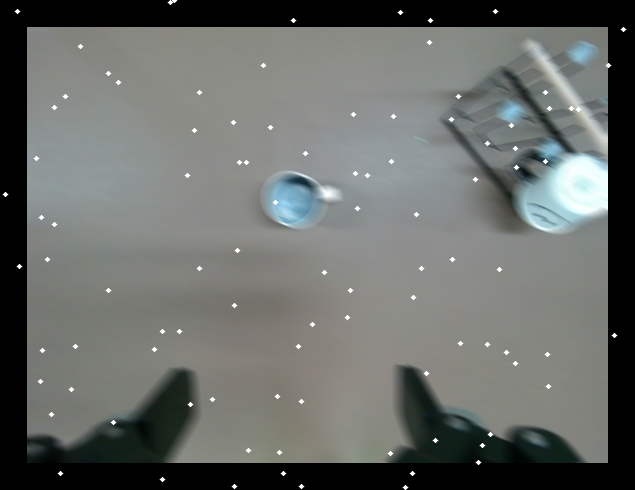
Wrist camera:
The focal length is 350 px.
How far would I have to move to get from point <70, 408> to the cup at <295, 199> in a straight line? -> around 0.610 m
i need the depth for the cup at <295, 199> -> around 0.620 m
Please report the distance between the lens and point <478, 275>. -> around 0.642 m
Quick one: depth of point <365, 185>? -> around 0.623 m
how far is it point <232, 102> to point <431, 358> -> around 0.589 m
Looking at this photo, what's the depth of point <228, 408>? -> around 0.684 m
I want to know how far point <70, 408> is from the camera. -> around 0.689 m
